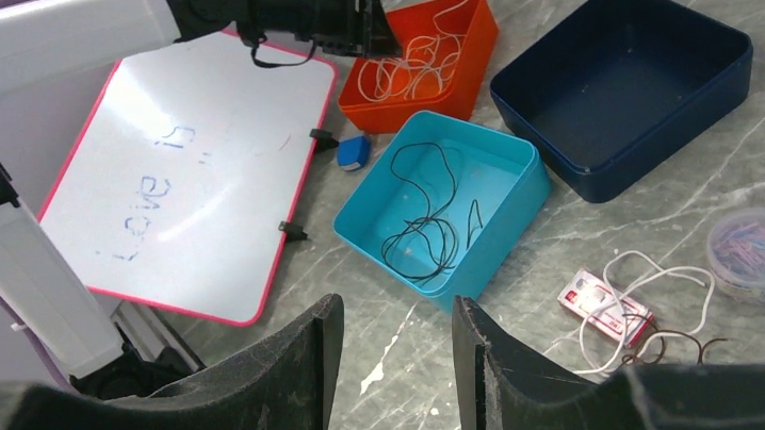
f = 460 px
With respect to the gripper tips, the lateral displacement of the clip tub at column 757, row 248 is 0.254 m to the right.
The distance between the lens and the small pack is 0.392 m.
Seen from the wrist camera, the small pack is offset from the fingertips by 0.167 m to the right.
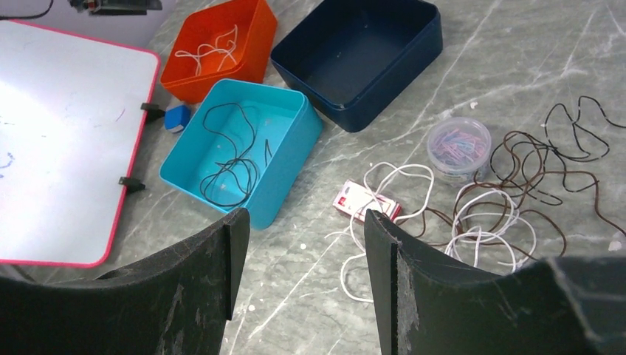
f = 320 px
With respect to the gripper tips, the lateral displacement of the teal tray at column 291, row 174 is 0.031 m to the left.
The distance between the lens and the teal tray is 0.426 m.
